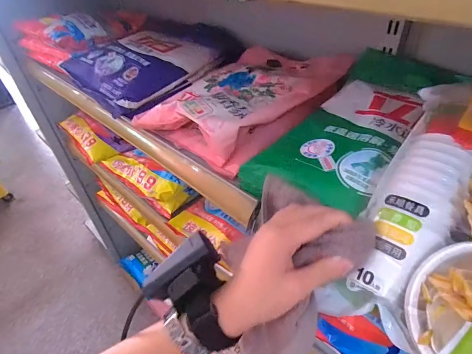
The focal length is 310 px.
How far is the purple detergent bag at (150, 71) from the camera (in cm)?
69.9
